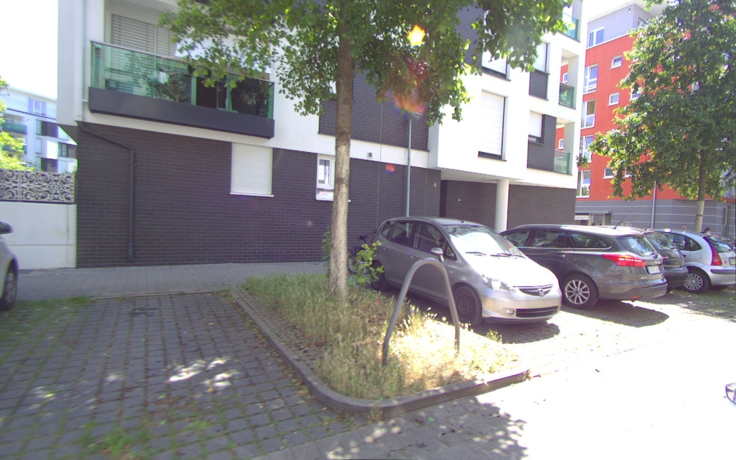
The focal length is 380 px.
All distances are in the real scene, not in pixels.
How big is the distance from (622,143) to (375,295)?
10863 millimetres

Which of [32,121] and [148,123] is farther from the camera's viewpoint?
[32,121]

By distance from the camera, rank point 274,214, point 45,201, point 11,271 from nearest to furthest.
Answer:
point 11,271 → point 45,201 → point 274,214

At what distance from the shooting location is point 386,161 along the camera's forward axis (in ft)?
39.8

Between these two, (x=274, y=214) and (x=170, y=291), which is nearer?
(x=170, y=291)

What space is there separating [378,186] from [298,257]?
11.0 ft

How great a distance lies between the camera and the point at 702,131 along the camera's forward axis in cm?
1094

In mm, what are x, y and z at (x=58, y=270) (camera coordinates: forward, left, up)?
(7468, 6191, -723)

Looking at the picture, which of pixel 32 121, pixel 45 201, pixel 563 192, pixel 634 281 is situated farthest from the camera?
pixel 32 121

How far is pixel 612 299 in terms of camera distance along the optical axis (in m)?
7.77

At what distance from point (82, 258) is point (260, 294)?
4854 mm

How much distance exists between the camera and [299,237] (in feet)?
35.3

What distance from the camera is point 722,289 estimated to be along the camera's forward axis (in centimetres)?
958

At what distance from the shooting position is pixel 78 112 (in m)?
7.93

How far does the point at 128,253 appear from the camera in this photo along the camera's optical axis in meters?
8.59

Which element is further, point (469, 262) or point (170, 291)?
point (170, 291)

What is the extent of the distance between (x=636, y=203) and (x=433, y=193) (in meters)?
23.3

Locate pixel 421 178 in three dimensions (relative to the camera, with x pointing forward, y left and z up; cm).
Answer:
(1290, -174, 178)

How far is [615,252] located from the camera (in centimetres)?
663

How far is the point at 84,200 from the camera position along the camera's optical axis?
8.13 m

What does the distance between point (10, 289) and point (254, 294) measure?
10.8ft

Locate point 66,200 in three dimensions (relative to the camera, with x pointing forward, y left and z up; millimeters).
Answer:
(8814, 7103, 718)

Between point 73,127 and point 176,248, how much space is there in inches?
160
